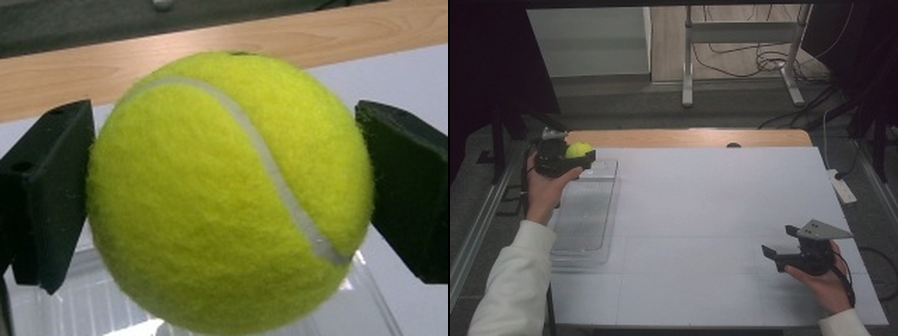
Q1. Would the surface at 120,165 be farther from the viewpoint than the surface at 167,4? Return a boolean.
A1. False

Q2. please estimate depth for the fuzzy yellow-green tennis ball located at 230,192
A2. The distance from the camera to the fuzzy yellow-green tennis ball located at 230,192 is 77 millimeters.

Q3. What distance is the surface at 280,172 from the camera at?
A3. The depth at the surface at 280,172 is 79 millimeters.

